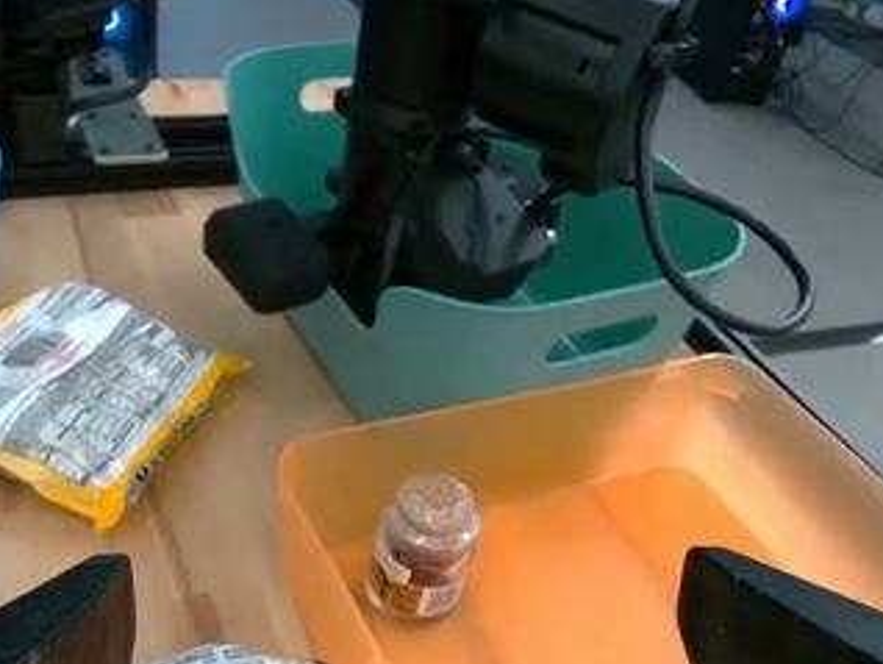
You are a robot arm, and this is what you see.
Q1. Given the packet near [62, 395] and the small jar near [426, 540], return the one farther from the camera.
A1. packet

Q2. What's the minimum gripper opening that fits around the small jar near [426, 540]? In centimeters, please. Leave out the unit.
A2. 3.8

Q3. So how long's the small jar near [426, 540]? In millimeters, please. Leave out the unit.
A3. 64

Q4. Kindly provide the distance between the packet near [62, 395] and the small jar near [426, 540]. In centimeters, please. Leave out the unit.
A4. 17.8

